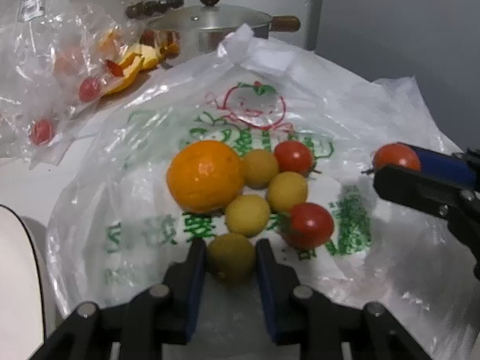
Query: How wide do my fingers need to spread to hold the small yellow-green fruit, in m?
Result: It's about 0.022 m across.
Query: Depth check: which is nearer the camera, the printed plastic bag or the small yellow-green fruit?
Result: The closer one is the small yellow-green fruit.
